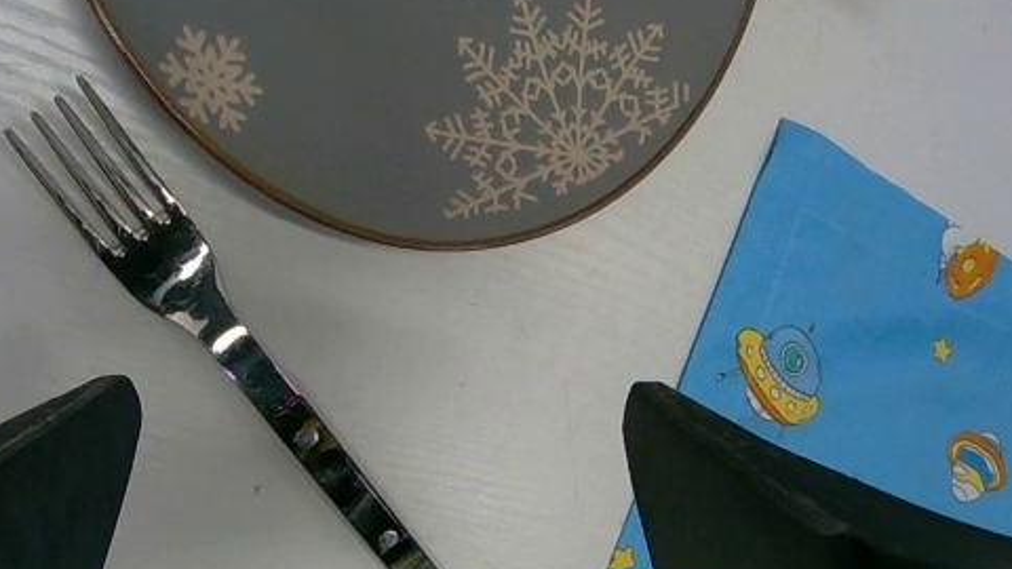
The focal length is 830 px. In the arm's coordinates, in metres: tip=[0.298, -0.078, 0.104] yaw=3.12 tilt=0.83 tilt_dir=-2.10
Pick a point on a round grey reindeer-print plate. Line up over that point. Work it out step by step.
Round grey reindeer-print plate: pixel (435, 9)
Going straight down, the gripper lands at: (243, 311)
Gap right in the picture ≈ 0.053 m
Gap up in the picture ≈ 0.081 m
Picture right, in the arm's axes = (cos(yaw), sin(yaw)) = (cos(3.12), sin(3.12)) = (-1.000, 0.022)
Picture up, in the arm's axes = (-sin(yaw), cos(yaw)) = (-0.022, -1.000)
Move = gap right × picture right + gap up × picture up = 0.053 × (-1.000, 0.022) + 0.081 × (-0.022, -1.000) = (-0.055, -0.080) m
New position = tip + move = (0.298, -0.078) + (-0.055, -0.080) = (0.243, -0.158) m
Distance to move = √((-0.055)² + (-0.080)²) = 0.097 m
Lined up to begin with (within 0.02 m)? 0.097 ≥ 0.02, so no
